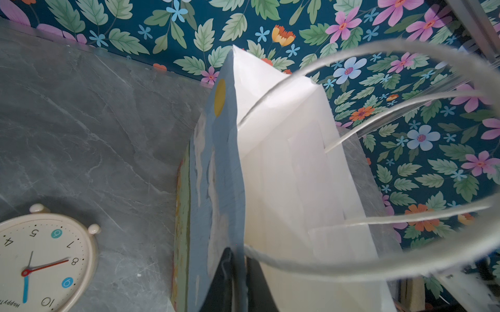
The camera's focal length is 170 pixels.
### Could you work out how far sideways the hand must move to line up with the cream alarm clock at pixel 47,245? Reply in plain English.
Measured sideways from the fingers, the position of the cream alarm clock at pixel 47,245 is 23.8 cm to the left.

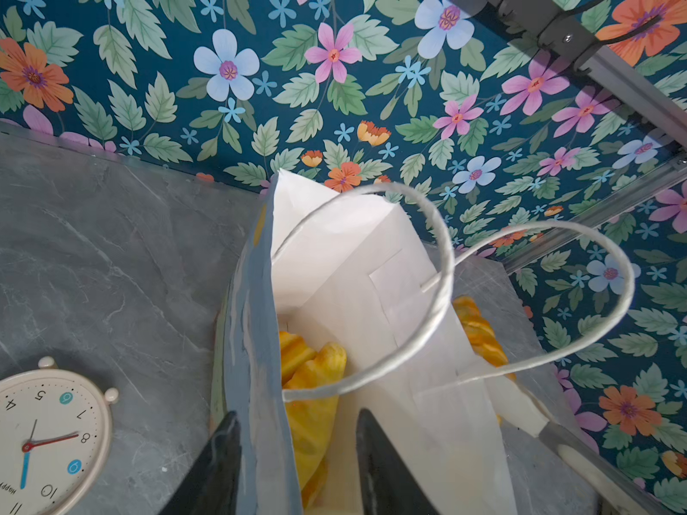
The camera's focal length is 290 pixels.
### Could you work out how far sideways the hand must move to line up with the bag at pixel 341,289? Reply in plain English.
Measured sideways from the fingers, the position of the bag at pixel 341,289 is 4.5 cm to the right.

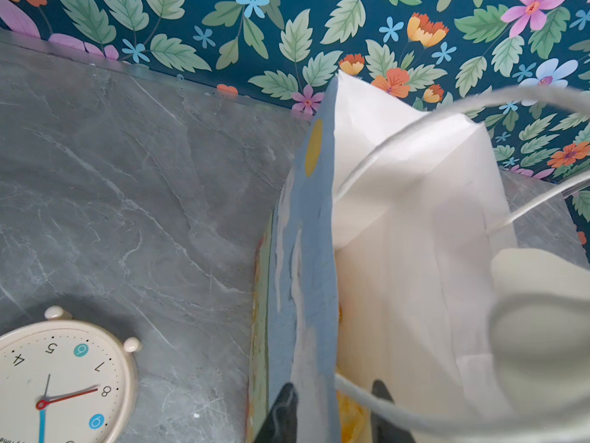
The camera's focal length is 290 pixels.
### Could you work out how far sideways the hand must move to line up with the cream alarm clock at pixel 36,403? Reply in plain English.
Measured sideways from the fingers, the position of the cream alarm clock at pixel 36,403 is 24.1 cm to the left.

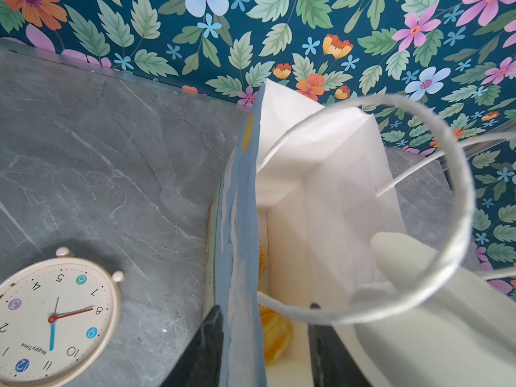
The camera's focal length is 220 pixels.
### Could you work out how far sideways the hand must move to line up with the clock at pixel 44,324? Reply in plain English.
Measured sideways from the fingers, the position of the clock at pixel 44,324 is 24.2 cm to the left.

